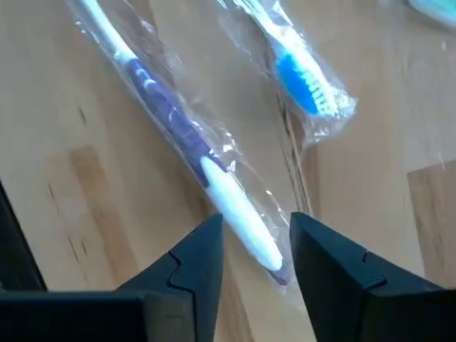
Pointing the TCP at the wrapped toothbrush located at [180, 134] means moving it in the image up.
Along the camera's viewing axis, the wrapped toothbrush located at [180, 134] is 5 inches out.
